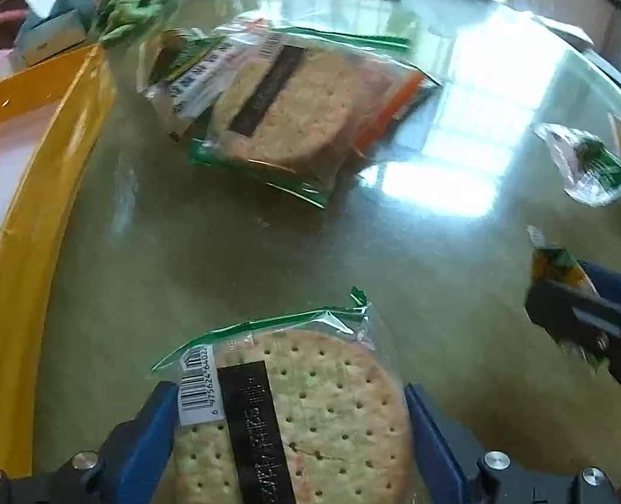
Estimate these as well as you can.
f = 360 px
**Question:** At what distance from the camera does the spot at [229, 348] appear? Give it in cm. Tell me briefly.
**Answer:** Close to 11.1 cm.

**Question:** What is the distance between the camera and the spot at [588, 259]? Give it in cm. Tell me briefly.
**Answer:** Around 19.9 cm.

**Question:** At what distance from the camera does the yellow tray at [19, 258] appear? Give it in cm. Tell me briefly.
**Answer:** Close to 10.6 cm.

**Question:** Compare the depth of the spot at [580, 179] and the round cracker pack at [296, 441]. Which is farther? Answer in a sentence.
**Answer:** The spot at [580, 179], it's more distant.

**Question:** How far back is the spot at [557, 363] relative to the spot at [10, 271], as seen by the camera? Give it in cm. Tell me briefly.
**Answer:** Around 6.0 cm, I think.

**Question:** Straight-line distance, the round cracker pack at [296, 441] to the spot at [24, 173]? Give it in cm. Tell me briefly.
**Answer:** Around 14.6 cm, point to point.

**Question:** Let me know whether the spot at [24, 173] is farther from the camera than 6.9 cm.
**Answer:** yes

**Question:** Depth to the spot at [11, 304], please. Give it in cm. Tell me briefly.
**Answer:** 9.8 cm.

